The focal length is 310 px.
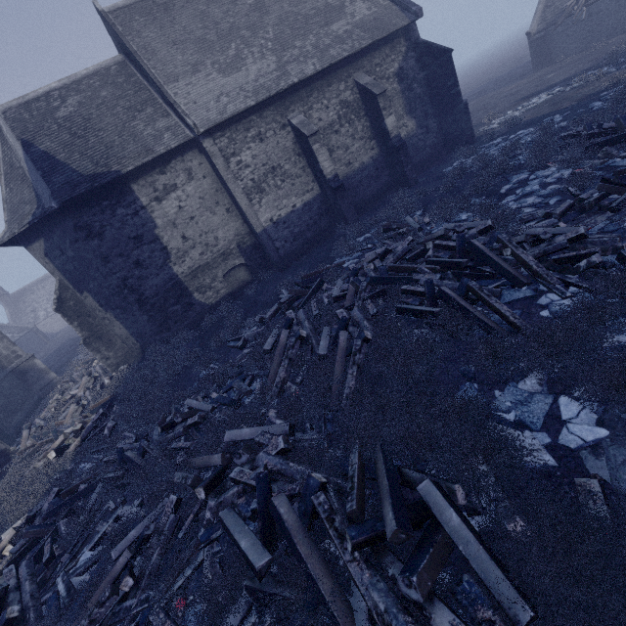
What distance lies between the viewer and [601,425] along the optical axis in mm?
3787

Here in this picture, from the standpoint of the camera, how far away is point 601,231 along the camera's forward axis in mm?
6637

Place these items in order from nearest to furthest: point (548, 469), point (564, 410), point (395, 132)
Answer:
point (548, 469) → point (564, 410) → point (395, 132)

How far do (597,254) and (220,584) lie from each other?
800cm

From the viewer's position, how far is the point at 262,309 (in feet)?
42.6

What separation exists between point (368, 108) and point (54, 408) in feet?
68.4

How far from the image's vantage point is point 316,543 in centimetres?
399

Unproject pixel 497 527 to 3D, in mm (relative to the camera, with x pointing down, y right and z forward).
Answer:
(2324, 1996, 3389)

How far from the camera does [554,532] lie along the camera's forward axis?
3.03m

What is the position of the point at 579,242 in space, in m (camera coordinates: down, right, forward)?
(-1.47, 5.54, 6.50)

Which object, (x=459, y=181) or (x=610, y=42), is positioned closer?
(x=459, y=181)

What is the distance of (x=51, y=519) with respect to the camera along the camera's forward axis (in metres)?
7.46

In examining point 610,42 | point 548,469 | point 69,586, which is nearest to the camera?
point 548,469

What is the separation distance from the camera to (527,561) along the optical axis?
286 centimetres

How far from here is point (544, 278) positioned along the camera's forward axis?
239 inches

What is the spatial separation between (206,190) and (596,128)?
1460 centimetres

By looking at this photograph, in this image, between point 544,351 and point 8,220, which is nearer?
point 544,351

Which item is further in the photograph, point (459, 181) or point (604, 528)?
point (459, 181)

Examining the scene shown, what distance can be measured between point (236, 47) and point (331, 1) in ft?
19.3

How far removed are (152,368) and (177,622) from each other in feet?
33.4

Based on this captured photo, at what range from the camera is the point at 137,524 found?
6.01 metres

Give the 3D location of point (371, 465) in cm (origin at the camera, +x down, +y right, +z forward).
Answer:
(228, 87, 470)

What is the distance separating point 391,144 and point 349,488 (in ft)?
55.2
